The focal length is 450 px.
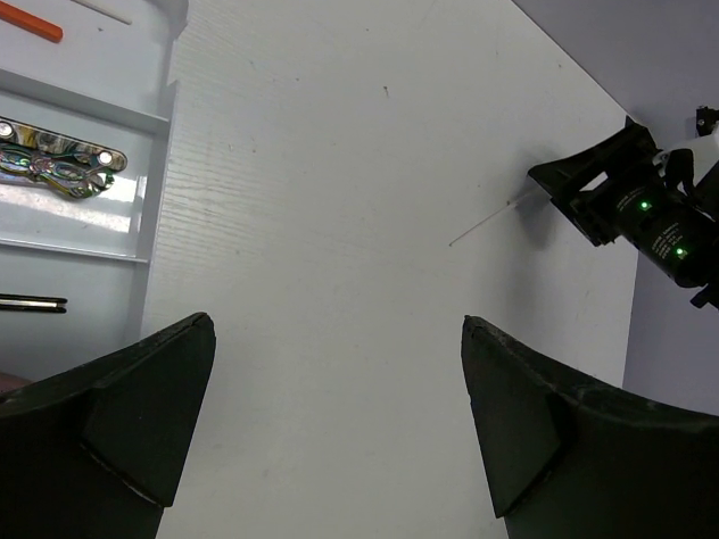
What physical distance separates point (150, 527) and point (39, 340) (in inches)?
7.35

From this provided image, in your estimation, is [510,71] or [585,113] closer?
[510,71]

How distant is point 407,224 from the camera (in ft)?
1.358

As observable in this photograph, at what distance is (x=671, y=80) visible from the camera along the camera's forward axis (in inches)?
23.62

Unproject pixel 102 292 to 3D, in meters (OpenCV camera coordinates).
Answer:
(-0.151, 0.014, 0.258)

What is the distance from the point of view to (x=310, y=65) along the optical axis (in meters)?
0.341

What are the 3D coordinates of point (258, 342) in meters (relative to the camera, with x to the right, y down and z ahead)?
(-0.074, 0.054, 0.327)

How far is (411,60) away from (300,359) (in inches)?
11.10

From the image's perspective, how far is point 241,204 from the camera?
313 mm

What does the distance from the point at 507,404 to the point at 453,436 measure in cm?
40.1

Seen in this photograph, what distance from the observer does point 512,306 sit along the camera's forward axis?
0.526 metres

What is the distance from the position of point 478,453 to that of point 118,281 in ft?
1.366

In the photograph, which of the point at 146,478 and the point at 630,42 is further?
the point at 630,42

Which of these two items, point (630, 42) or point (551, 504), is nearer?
point (551, 504)

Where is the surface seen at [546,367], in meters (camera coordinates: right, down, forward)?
(0.040, 0.021, 0.097)

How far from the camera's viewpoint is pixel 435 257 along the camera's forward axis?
439 millimetres

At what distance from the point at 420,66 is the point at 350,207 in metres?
0.155

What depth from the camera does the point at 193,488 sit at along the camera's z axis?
0.302 m

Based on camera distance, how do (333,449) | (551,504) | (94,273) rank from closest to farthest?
(551,504) < (94,273) < (333,449)

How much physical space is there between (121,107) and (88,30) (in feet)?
0.179

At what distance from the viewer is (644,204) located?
0.415 meters

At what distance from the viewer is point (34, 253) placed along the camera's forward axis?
23.7 cm

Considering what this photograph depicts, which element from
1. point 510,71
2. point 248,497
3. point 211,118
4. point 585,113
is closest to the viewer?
point 211,118
